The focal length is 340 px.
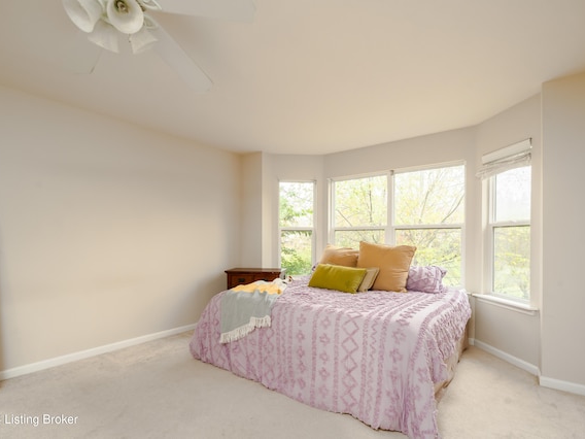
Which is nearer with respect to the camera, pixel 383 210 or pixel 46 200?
pixel 46 200

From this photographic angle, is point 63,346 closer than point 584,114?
No

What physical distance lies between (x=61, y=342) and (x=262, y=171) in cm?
294

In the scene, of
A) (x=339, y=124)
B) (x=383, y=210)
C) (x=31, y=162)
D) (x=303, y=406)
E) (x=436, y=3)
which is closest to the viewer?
(x=436, y=3)

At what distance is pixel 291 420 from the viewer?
2129 millimetres

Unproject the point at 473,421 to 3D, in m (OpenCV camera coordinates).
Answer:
(1.14, 1.27, 2.12)

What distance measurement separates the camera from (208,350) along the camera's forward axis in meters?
3.05

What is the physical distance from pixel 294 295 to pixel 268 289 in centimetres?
27

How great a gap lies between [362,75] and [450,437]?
243cm

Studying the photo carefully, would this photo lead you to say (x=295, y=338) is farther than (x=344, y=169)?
No

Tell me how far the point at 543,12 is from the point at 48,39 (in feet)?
9.33

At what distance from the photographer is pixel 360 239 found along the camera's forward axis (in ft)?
14.9

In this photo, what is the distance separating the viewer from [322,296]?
2.91 metres

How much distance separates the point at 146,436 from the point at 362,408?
1.30 m

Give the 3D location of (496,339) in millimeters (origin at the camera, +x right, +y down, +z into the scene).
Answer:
(1986, 1165, 3265)

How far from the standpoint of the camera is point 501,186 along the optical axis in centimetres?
341

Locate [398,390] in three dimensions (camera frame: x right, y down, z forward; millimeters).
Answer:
(633, 1022, 2018)

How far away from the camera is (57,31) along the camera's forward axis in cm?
197

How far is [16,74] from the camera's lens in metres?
2.53

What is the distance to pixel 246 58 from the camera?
2.27m

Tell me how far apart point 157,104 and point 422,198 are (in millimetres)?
3121

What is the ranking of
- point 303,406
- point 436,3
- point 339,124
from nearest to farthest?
point 436,3 → point 303,406 → point 339,124

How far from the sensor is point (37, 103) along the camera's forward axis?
2.94 m
